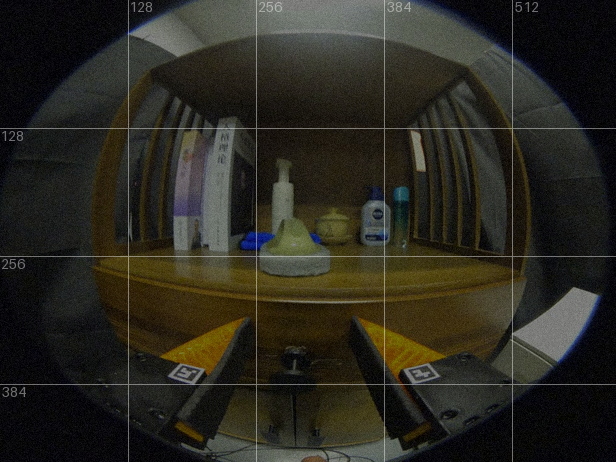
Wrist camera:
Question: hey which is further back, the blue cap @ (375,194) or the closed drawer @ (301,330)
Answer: The blue cap

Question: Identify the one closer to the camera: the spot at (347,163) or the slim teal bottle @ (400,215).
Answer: The slim teal bottle @ (400,215)

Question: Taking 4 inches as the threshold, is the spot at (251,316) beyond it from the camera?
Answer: Yes

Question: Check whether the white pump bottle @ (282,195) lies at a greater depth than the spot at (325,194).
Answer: No

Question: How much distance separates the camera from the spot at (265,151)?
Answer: 19.7 inches

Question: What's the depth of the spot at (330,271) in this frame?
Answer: 8.5 inches

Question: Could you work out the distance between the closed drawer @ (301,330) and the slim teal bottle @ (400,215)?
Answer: 14.2 inches

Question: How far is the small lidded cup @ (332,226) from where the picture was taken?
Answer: 16.1 inches

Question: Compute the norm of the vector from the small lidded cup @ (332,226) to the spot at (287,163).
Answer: 6.8 inches

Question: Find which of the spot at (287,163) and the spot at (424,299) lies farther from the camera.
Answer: The spot at (287,163)

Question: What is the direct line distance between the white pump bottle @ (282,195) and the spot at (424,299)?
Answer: 12.8 inches

